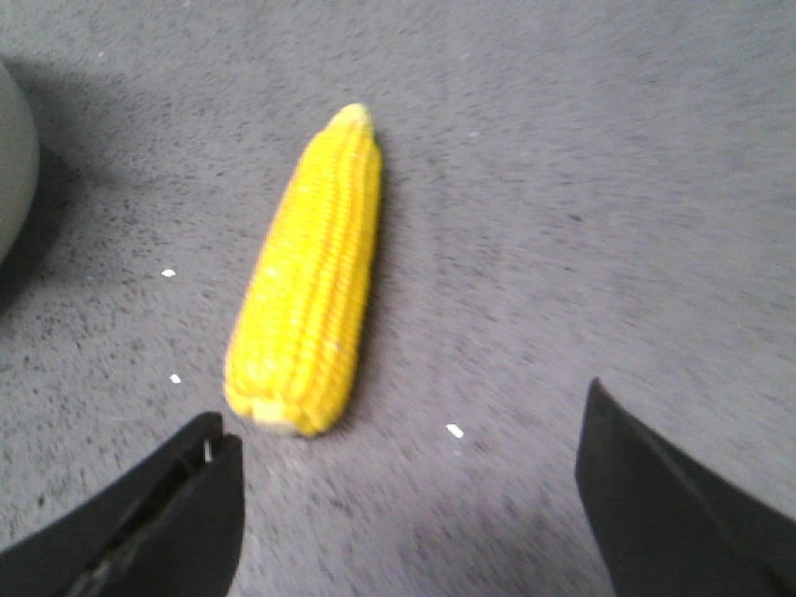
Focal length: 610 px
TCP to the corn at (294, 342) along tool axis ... 4.5 inches.
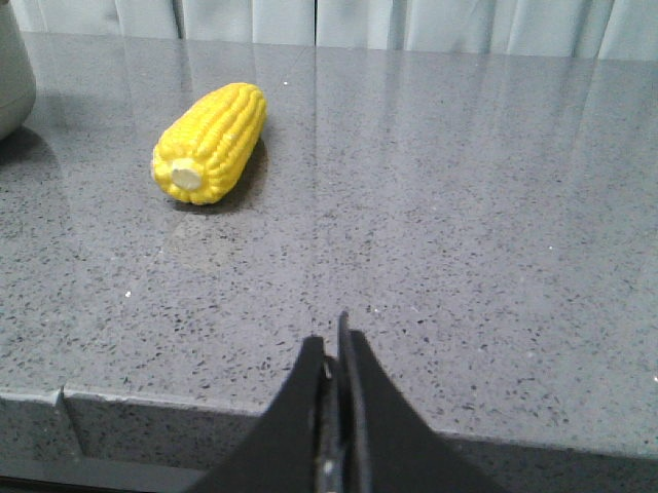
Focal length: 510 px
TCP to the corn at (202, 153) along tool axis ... 7.3 inches.
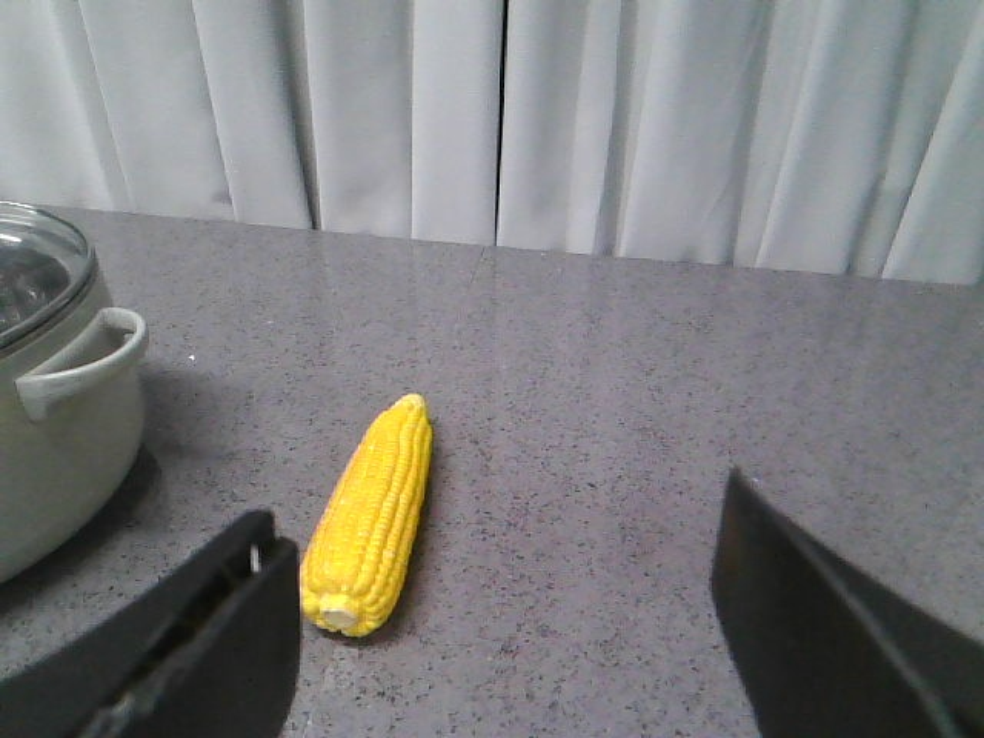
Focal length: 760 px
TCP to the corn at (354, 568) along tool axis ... 8.1 inches.
